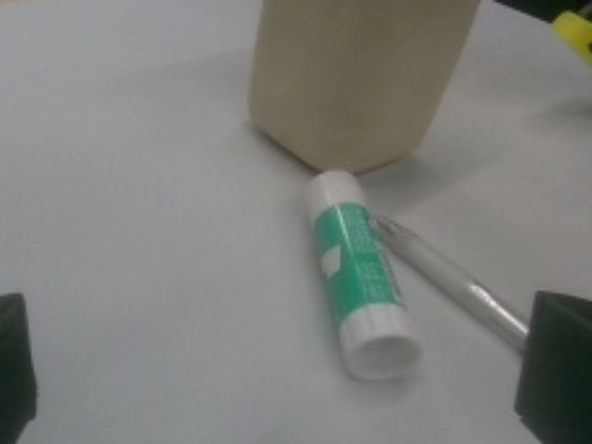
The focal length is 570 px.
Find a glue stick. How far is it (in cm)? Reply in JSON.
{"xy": [375, 328], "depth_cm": 18.3}
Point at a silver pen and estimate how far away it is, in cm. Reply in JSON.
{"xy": [432, 263], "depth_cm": 23.7}
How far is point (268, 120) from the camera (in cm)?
29.3
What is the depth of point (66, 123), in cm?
29.5
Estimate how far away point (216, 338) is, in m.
0.203
